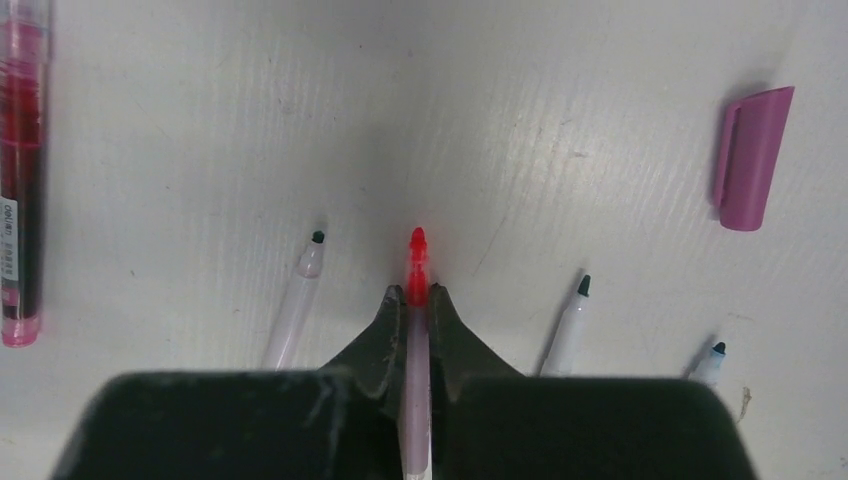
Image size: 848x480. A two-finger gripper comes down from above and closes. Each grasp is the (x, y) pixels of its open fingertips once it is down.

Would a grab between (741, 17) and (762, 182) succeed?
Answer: No

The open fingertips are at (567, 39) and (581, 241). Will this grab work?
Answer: No

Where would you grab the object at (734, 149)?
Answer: [[714, 288], [775, 2]]

